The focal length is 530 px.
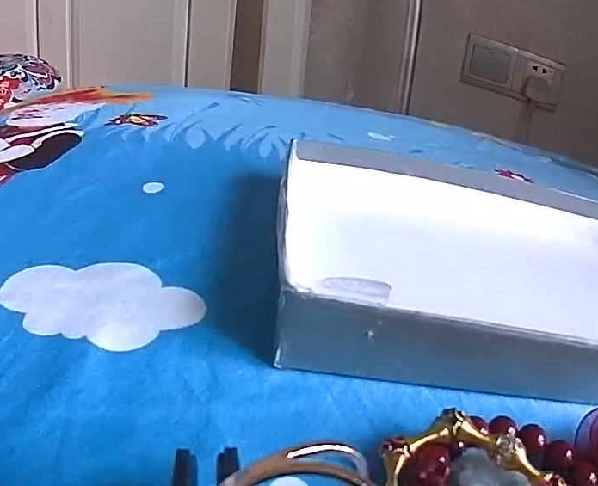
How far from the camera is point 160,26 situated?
869 millimetres

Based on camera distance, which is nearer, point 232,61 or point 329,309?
point 329,309

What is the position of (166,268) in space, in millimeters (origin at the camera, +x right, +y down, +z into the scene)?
(-59, 11, 234)

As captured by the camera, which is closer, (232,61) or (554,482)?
(554,482)

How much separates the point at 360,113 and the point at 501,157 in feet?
0.492

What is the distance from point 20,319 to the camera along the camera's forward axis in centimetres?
18.8

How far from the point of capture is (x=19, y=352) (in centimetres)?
17.1

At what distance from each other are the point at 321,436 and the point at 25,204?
221mm

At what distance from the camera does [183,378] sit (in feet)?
0.571

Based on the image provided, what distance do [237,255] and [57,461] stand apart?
0.453 feet

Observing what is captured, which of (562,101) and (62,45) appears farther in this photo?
(62,45)

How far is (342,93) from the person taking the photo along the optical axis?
2.989ft

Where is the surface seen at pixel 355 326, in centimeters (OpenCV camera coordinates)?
(1.9, 2.7, 17.5)

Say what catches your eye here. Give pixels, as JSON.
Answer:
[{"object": "thin metal ring bangle", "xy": [299, 454]}, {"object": "red bead bracelet", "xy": [527, 437]}]

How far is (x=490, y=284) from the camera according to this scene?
10.28 inches

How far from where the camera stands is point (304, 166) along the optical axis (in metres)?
0.323

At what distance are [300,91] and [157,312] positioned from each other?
0.748m

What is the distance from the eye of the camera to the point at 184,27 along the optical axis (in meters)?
0.866
